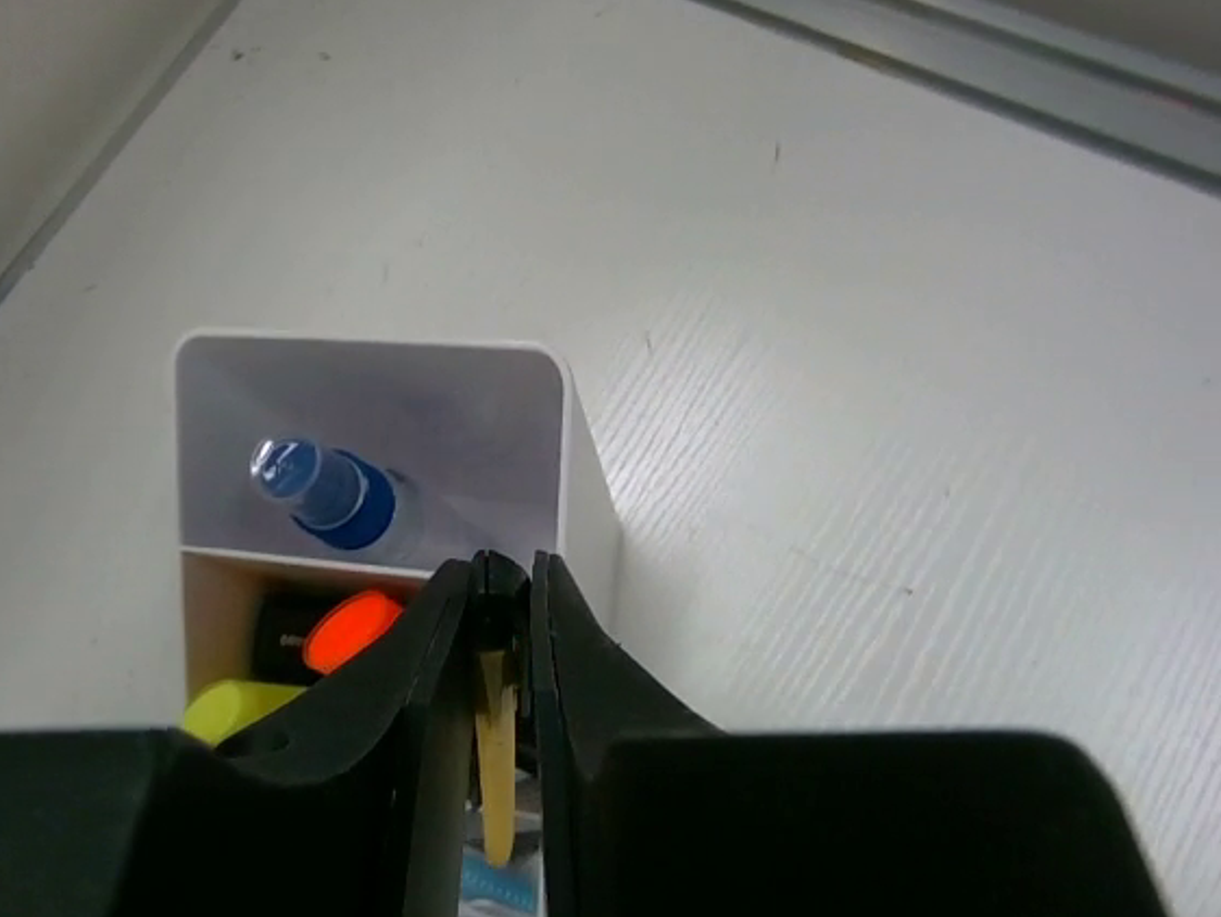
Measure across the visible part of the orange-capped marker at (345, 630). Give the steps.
Real span ≈ 2.7 cm
Edge pixels: (304, 662), (389, 598)
Span in pixels = √((389 − 304)² + (662 − 598)²) = 106 px
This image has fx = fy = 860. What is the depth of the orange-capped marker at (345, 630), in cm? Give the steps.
Depth = focal length × real span / span in pixels = 860 × 2.7 / 106 = 21.9 cm
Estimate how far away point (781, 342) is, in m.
0.312
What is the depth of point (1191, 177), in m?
0.303
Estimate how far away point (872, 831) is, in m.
0.031
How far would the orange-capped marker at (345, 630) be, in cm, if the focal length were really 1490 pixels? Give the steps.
Depth = focal length × real span / span in pixels = 1490 × 2.7 / 106 = 38.0 cm
